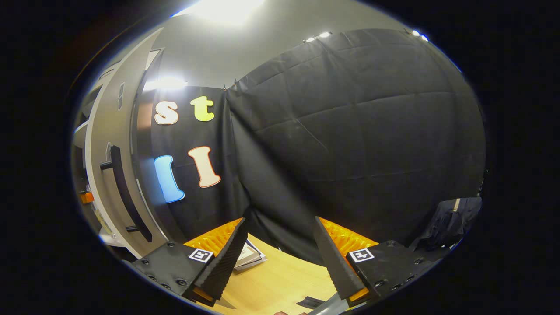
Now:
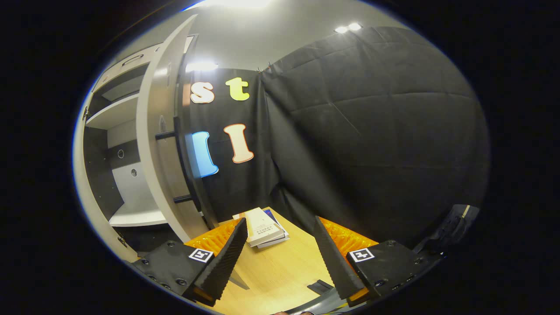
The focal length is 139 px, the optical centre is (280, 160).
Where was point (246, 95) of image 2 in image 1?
[211, 115]
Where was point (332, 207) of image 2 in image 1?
[308, 225]
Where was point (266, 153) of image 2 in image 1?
[234, 176]
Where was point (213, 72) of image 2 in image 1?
[179, 90]
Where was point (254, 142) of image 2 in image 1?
[221, 165]
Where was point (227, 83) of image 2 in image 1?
[192, 102]
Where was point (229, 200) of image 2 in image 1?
[199, 225]
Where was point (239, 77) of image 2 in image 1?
[204, 96]
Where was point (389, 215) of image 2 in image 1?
[370, 226]
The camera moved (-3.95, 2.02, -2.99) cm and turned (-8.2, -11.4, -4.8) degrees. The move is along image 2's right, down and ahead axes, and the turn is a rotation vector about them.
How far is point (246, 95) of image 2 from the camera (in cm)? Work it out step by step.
Match in image 1: (211, 115)
Lens distortion: too large to triangulate
Depth by eye ≈ 104.4 cm
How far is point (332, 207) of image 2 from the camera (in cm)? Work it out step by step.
Match in image 1: (308, 225)
Lens distortion: too large to triangulate
Depth by eye ≈ 73.4 cm
